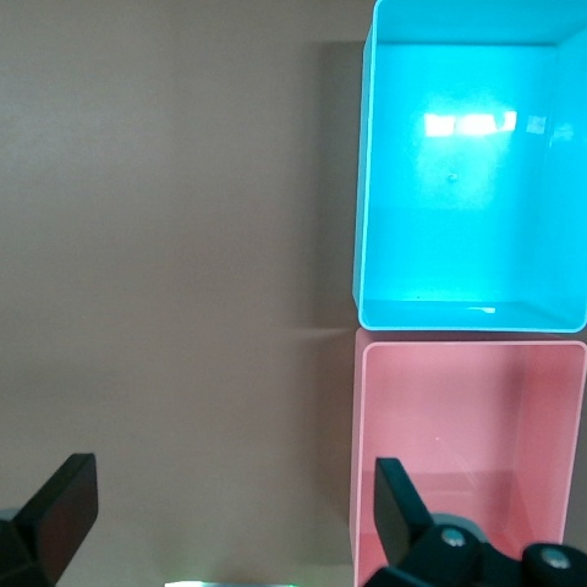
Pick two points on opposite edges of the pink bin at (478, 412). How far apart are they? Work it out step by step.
Physical span ≈ 25.0 cm
Edge pixels: (353, 457), (573, 465)
Span in the image = √((573 − 353)² + (465 − 457)²) = 220 px
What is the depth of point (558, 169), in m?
0.533
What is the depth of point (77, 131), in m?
0.555
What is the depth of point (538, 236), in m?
0.570
